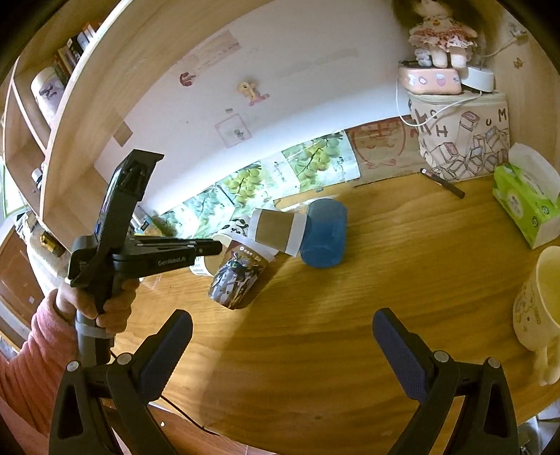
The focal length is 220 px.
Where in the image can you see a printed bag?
(464, 139)

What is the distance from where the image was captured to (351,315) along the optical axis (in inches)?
9.91

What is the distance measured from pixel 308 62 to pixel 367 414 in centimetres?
56.2

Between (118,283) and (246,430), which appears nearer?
(118,283)

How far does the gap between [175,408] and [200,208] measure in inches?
22.12

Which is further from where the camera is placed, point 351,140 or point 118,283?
point 351,140

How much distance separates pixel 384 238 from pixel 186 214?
61.7 centimetres

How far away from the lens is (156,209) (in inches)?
27.56

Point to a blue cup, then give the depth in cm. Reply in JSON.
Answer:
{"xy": [324, 232], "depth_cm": 30.8}

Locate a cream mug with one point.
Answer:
(542, 302)

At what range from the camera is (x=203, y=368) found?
11.41 inches

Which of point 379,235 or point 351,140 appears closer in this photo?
point 379,235

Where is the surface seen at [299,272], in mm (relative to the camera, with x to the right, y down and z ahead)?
(31, 73, 348)

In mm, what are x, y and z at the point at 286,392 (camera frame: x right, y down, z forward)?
(7, 202, 211)

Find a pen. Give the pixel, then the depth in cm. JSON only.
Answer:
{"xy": [443, 182], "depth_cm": 31.0}

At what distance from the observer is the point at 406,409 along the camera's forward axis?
5.30 inches

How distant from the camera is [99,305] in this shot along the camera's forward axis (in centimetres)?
14.0

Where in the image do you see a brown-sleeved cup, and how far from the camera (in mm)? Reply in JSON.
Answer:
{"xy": [276, 229], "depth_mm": 325}

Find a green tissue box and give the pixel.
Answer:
(528, 206)

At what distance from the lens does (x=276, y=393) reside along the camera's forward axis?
215mm

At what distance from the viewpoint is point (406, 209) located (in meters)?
0.33

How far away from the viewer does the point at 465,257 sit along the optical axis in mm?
214

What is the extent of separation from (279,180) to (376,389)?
498mm
